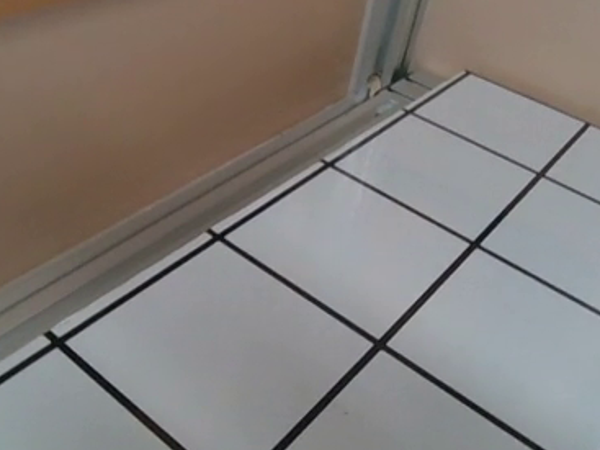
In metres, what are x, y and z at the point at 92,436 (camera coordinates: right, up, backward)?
(-0.078, -0.080, -0.237)

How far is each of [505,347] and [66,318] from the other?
202mm

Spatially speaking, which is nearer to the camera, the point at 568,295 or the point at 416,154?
the point at 568,295

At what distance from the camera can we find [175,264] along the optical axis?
1.034 feet

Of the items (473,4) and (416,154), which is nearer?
(416,154)

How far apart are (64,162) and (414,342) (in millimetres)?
196

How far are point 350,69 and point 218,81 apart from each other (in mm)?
168

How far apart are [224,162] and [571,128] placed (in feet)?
0.838

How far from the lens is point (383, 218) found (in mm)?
369

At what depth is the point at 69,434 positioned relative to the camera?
0.235m

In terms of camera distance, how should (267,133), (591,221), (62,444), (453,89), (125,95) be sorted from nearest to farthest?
(62,444) < (125,95) < (591,221) < (267,133) < (453,89)

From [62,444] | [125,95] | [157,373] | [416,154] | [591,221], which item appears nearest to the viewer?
[62,444]

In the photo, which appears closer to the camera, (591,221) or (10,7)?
(10,7)

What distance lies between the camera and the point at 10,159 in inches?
11.79

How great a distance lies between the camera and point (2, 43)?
0.273 m

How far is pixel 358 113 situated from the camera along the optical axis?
0.476m

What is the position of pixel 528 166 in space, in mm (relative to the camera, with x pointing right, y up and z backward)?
(151, 39, -437)

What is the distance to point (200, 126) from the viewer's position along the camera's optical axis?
1.331 feet

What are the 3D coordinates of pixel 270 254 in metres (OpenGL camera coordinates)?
(-0.015, -0.015, -0.332)

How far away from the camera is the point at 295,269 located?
32.6 cm

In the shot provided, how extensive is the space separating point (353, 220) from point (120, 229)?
5.03 inches

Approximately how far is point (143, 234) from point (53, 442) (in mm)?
125

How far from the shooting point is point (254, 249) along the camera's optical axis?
33.2cm
